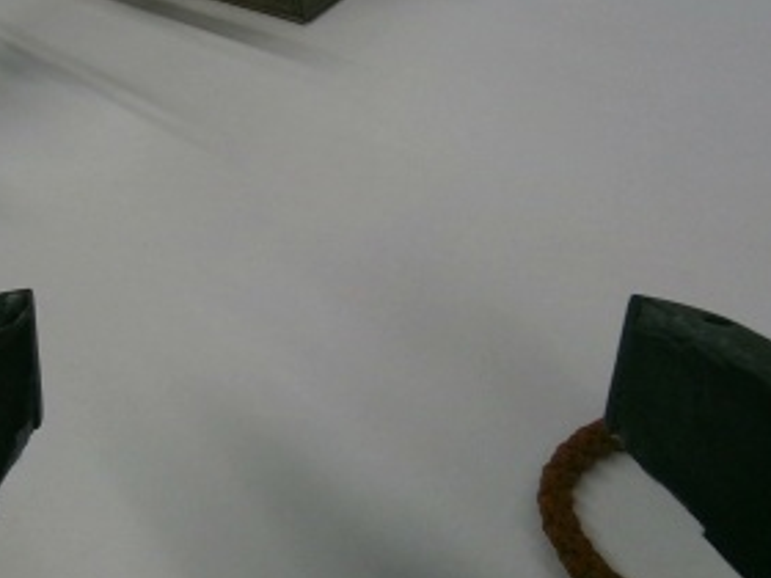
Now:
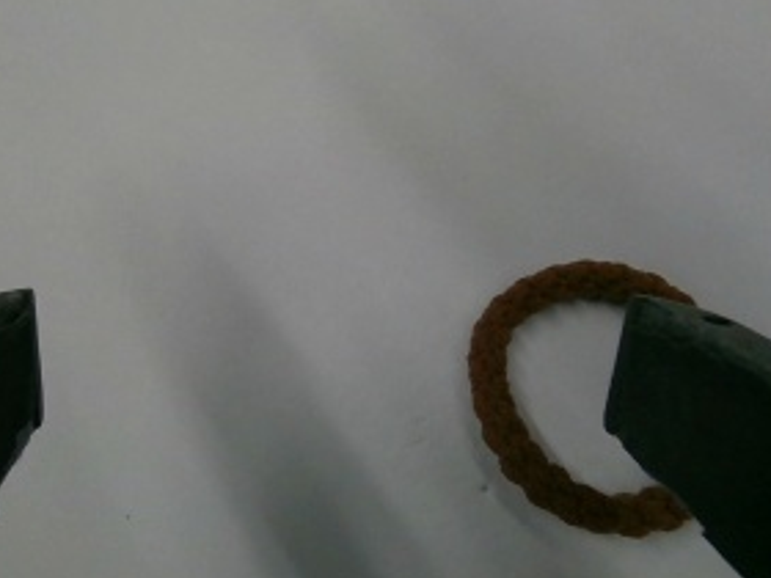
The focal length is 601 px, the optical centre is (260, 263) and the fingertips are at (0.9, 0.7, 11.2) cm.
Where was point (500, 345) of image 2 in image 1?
[568, 485]
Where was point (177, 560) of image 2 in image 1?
out of view
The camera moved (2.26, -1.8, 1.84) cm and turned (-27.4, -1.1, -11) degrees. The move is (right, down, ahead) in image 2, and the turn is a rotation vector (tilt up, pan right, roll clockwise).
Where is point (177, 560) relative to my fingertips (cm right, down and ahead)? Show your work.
In image 1: out of view, so can't triangulate
Depth ≈ 13.0 cm
Right of the camera = (x − centre x) × depth / focal length = (177 − 260) × 13.0 / 601 = -1.8 cm
Down from the camera = (y − centre y) × depth / focal length = (560 − 263) × 13.0 / 601 = 6.4 cm
From the fingertips = (right, down, depth) − fingertips = (-1.8, 6.4, 13.0) − (0.9, 0.7, 11.2) = (-2.7, 5.7, 1.8) cm
Between the fingers? no
